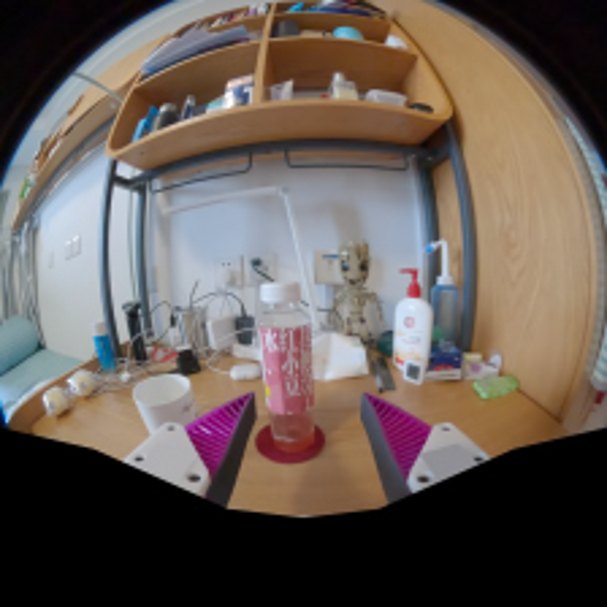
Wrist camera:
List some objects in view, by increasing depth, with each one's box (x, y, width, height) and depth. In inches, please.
- pink labeled plastic bottle: [257, 282, 57, 171]; 8.1 in
- white mug: [133, 374, 62, 60]; 9.5 in
- red round coaster: [255, 425, 70, 38]; 10.3 in
- white pump bottle: [393, 268, 41, 103]; 15.4 in
- white tissue: [312, 333, 57, 46]; 16.7 in
- blue bottle: [425, 241, 36, 106]; 20.2 in

